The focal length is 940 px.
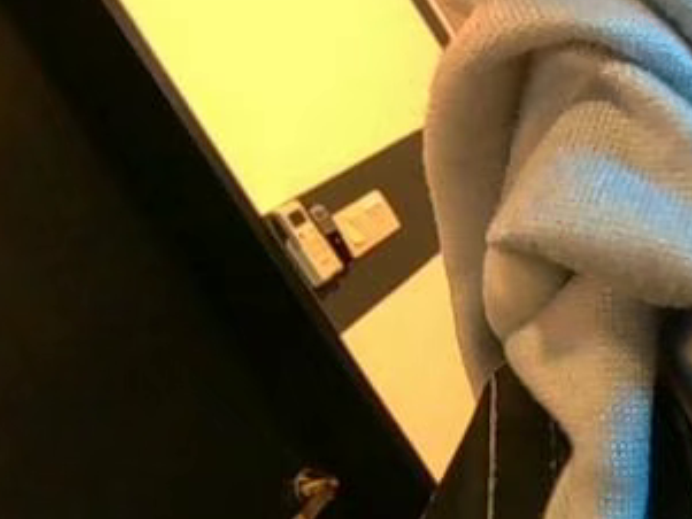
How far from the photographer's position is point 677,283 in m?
0.069

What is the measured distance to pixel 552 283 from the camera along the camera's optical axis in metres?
0.081

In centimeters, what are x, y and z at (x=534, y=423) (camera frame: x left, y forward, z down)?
(-1.6, 8.0, 1.4)

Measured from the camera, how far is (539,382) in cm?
7.8

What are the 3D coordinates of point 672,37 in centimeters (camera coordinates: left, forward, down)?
(-2.8, 7.6, -1.9)

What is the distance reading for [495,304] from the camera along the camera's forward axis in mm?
86

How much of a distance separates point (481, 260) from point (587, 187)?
0.093 feet

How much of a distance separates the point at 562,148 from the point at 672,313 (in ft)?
0.056

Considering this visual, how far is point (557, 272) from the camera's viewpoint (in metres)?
0.081

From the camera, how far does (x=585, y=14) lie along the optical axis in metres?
0.078

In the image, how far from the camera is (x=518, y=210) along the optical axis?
0.263 ft

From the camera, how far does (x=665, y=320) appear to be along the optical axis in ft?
0.249

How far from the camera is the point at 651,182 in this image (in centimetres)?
7.3

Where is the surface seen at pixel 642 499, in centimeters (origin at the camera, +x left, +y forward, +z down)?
(-2.2, 6.8, 1.8)

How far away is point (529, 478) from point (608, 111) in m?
0.032
